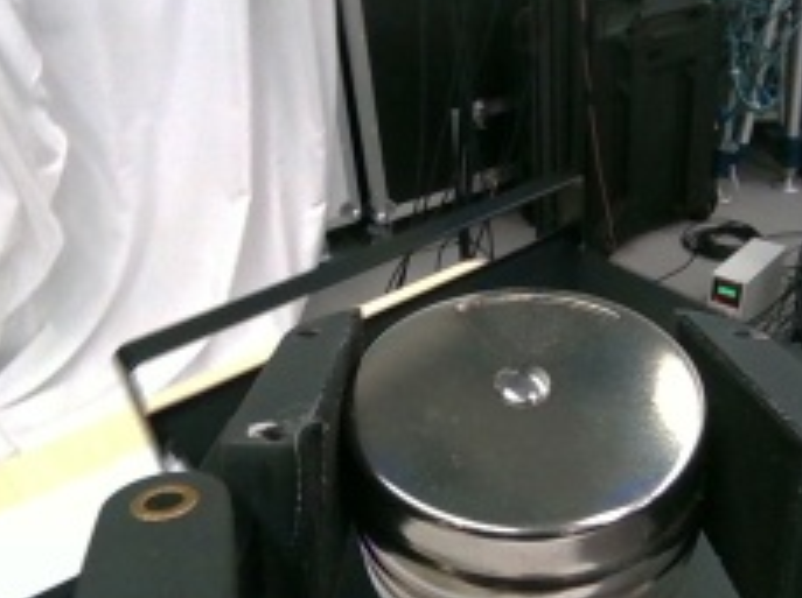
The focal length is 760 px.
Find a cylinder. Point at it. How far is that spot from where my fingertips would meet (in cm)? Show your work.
Where the fingertips would meet: at (508, 371), depth ≈ 11.2 cm
Cylinder: at (527, 414), depth ≈ 7.5 cm
Ahead = object depth − fingertip depth = 7.5 − 11.2 = -3.7 cm
Right of the fingertips ≈ -0.1 cm
Down from the fingertips ≈ 0.2 cm
Total distance = √(ahead² + right² + down²) = √((-3.7)² + (-0.1)² + 0.2²) = 3.7 cm
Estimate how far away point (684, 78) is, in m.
1.87
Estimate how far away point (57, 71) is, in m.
1.48
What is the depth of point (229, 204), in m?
1.68
